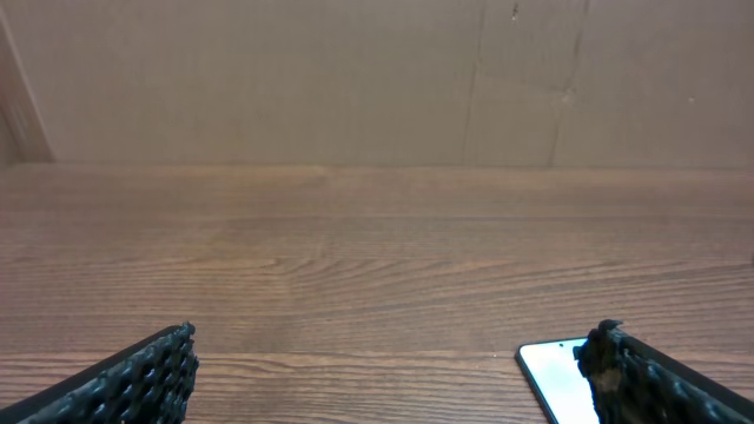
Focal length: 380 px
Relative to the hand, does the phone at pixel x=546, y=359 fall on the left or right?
right
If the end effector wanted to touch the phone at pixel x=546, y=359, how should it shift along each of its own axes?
right: 13.1 centimetres; down: 16.0 centimetres; forward: 14.5 centimetres
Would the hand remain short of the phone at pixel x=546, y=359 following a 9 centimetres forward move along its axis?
yes
